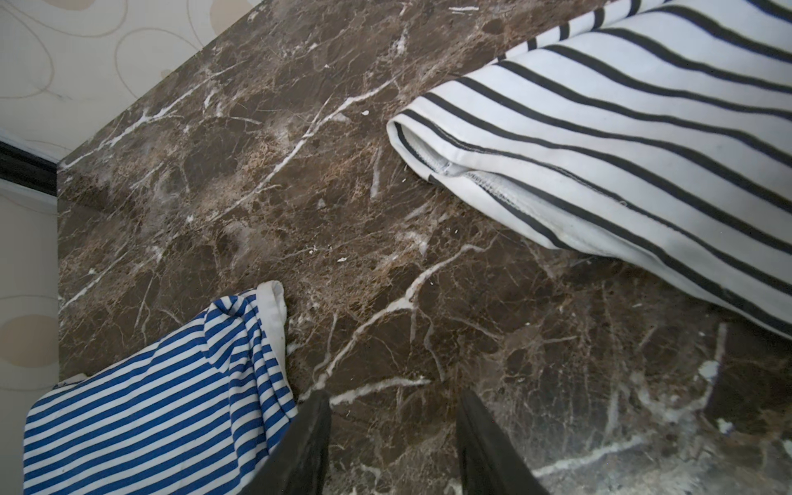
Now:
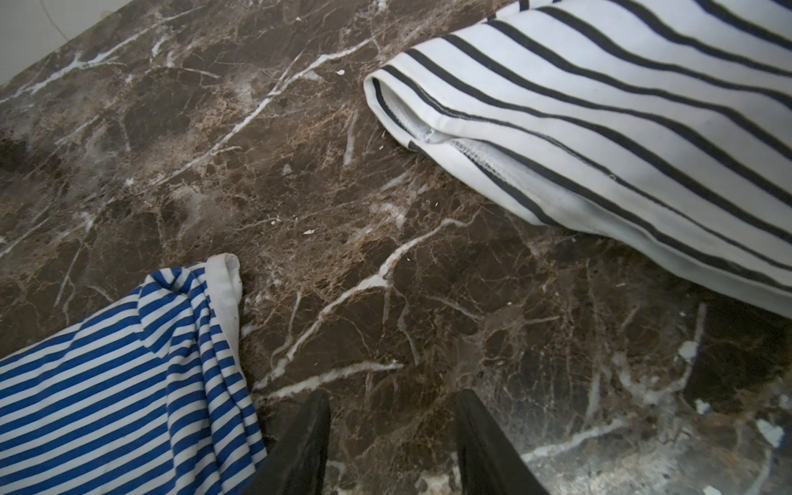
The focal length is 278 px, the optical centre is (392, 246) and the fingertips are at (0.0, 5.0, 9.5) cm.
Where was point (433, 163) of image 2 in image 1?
[452, 194]
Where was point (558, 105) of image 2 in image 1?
[569, 135]
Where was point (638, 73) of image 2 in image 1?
[647, 100]
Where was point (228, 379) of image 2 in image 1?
[278, 392]
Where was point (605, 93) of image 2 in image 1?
[615, 121]
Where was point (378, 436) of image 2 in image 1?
[409, 446]
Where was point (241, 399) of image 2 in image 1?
[289, 409]
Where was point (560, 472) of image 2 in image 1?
[581, 485]
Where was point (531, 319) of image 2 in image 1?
[549, 338]
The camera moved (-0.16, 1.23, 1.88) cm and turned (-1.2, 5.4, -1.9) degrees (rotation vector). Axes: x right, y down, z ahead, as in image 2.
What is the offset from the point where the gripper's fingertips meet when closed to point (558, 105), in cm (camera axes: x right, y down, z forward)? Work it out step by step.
Same point in image 1: (569, 135)
Lens distortion: small
With the camera's turn undone = (569, 135) rotated by (1.2, -5.4, 1.9) degrees = (539, 140)
Shift in y = 140 - 105 = 35 px
Pixels from centre = 140 - 246 = -106 px
Depth = (focal length * move down - pixels from centre * move ahead) / shift = (278 * 1.23 - (-106) * 1.88) / 35 = (341.94 - (-199.28)) / 35 = 541.22 / 35 = 15.5 cm
Right of the camera ~ 9.3 cm
Down from the camera ~ -7.4 cm
Offset = (right, down, depth) - fingertips = (9.3, -7.4, 15.5) - (0.0, 5.0, 9.5) = (9.3, -12.4, 6.0) cm
Between the fingers? no
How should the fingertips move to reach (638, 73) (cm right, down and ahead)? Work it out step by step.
Same point in image 1: (647, 100)
Lens distortion: small
With the camera's turn undone = (647, 100) rotated by (1.2, -5.4, 1.9) degrees = (609, 112)
Shift in y = 112 - 73 = 39 px
Pixels from centre = 112 - 246 = -134 px
Depth = (focal length * move down - pixels from centre * move ahead) / shift = (278 * 1.23 - (-134) * 1.88) / 39 = (341.94 - (-251.92)) / 39 = 593.86 / 39 = 15.2 cm
Right of the camera ~ 13.5 cm
Down from the camera ~ -8.9 cm
Offset = (right, down, depth) - fingertips = (13.5, -8.9, 15.2) - (0.0, 5.0, 9.5) = (13.5, -13.9, 5.7) cm
Between the fingers? no
